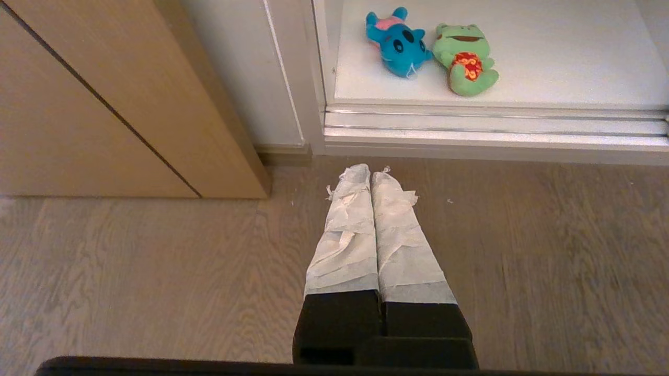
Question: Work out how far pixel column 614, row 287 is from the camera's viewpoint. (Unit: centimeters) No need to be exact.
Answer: About 68 centimeters.

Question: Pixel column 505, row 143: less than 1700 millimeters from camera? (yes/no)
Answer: Yes

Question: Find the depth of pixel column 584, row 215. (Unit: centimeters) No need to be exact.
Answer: That's 75 centimeters.

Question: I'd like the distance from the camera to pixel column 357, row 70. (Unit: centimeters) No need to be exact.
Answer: 86 centimeters or so.

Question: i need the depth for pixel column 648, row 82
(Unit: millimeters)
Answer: Estimated at 782 millimeters.

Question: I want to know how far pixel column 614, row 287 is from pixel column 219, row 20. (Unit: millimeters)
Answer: That's roughly 880 millimeters.

